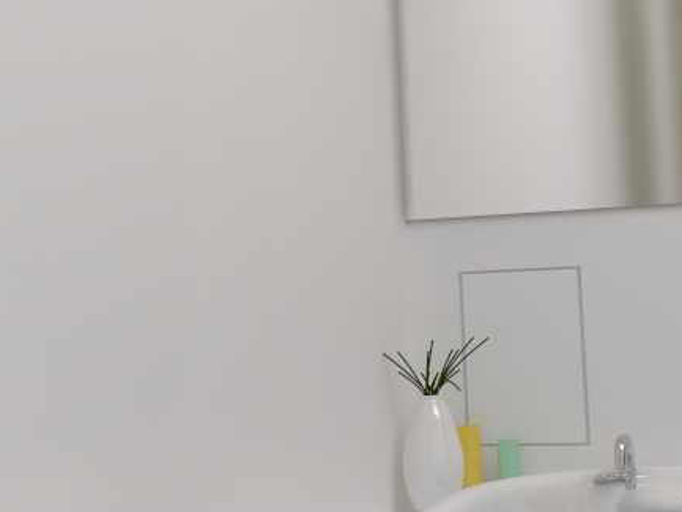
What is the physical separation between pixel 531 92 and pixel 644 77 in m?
0.22

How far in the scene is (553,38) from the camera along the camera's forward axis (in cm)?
268

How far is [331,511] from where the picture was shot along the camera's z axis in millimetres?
2309

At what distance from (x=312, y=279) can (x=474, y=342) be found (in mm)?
556

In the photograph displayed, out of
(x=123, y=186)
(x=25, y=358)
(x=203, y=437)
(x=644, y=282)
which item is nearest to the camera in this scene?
(x=25, y=358)

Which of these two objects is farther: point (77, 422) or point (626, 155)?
point (626, 155)

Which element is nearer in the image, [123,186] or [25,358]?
[25,358]

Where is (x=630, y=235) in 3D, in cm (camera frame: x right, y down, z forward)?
(55, -4, 263)

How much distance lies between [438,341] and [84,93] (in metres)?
1.28

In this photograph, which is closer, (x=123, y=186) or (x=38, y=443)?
(x=38, y=443)

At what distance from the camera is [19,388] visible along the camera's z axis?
4.83 ft

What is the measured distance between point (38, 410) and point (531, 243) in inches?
54.5

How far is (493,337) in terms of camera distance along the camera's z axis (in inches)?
107

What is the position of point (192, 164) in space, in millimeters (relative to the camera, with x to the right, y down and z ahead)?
(-199, -123, 1880)

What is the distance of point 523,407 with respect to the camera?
269 cm

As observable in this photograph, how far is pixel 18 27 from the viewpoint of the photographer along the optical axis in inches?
58.7

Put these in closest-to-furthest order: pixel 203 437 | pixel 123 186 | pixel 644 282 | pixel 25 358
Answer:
1. pixel 25 358
2. pixel 123 186
3. pixel 203 437
4. pixel 644 282

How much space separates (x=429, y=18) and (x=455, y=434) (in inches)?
32.3

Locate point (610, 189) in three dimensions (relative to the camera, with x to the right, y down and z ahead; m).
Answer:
(0.51, -0.13, 2.64)

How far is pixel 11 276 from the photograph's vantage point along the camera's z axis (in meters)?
1.47

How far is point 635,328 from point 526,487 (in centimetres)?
40

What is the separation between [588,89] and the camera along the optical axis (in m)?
2.65

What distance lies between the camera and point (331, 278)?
2363mm
